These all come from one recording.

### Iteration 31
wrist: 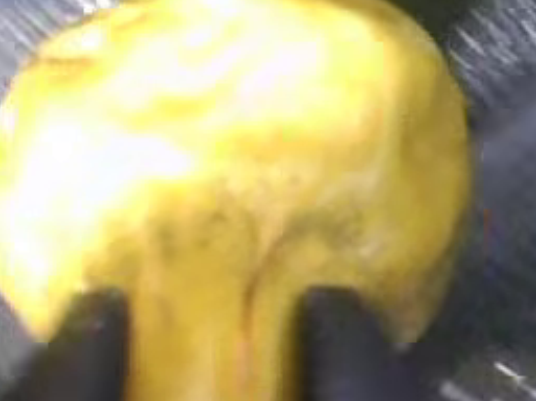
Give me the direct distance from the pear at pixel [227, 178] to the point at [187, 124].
0.8 cm.
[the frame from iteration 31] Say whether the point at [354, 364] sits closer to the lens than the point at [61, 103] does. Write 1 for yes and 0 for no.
1

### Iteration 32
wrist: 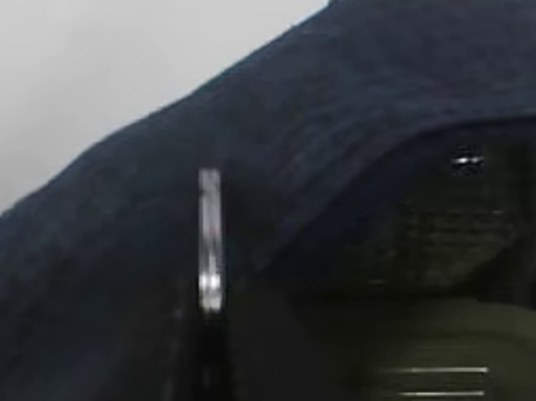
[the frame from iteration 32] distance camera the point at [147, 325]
10.5 cm.
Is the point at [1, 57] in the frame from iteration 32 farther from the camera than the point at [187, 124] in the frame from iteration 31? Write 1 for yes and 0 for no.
1
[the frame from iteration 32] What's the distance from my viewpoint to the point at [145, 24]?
45.7 cm.
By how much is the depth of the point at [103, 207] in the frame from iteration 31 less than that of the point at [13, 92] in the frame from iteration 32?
32.4 cm.
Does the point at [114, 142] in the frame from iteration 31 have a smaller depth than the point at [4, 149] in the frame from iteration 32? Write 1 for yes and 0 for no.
1
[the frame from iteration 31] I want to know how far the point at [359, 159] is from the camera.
11.7 cm.
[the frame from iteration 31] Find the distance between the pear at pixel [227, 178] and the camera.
11.3 cm.
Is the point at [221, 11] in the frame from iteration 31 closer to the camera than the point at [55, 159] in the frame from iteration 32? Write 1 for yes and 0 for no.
1
